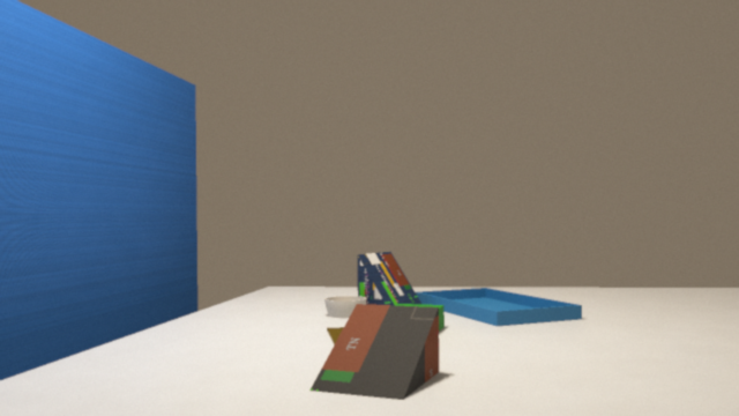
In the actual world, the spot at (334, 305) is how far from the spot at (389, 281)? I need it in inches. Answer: 4.6
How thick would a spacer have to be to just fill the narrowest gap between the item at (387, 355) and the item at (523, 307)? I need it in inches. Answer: 10.3
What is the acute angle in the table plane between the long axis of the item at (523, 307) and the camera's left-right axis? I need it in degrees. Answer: 69
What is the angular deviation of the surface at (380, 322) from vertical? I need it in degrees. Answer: 59
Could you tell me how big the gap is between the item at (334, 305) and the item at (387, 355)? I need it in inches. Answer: 11.7
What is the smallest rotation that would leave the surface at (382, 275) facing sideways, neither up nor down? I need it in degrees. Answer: 35
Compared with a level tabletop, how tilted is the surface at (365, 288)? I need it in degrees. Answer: 90
